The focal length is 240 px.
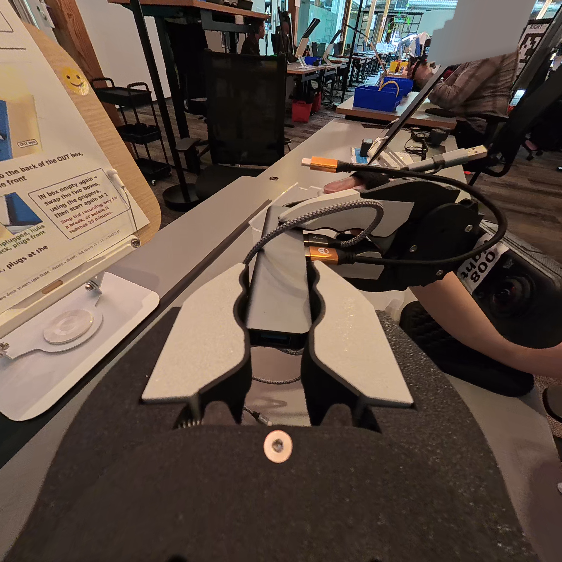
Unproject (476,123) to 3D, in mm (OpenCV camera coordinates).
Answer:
(1301, -1050, 1570)

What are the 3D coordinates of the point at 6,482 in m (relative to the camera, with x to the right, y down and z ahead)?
(-0.284, 0.208, 0.243)

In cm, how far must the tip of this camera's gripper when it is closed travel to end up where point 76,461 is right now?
11.3

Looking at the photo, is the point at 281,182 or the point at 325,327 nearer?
the point at 325,327

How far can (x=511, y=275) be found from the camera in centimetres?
14.4

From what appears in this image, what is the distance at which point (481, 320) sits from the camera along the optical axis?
0.311 metres

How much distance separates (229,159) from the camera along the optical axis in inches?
60.31

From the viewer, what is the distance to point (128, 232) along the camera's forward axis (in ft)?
1.028

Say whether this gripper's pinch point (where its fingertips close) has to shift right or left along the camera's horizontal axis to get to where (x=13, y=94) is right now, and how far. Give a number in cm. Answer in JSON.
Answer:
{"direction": "left", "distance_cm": 24.8}

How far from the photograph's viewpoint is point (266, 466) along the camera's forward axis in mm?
47

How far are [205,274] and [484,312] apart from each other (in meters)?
0.428

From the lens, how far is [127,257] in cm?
49.5

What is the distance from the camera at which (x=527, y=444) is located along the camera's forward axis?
295mm

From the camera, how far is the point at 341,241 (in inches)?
6.97

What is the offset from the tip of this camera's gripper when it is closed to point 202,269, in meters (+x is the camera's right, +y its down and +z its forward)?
(-0.159, -0.015, 0.339)

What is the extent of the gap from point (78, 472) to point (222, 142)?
1.715 meters

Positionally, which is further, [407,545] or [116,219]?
[116,219]

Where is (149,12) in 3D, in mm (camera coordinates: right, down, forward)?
(-942, -1925, 1689)

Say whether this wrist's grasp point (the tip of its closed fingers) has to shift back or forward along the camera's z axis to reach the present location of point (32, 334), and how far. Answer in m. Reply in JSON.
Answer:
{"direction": "forward", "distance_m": 0.208}

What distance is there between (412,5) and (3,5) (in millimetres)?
7471

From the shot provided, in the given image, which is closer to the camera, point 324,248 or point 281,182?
point 324,248

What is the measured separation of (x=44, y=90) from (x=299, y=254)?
12.65 inches

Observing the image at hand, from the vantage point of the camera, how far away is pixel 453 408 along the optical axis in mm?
61

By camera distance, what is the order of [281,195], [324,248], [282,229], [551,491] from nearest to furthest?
[282,229], [324,248], [551,491], [281,195]

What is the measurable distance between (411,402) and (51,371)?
442mm

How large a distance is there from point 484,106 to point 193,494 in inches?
90.97

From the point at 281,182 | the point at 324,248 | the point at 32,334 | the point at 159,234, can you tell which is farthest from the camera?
the point at 281,182
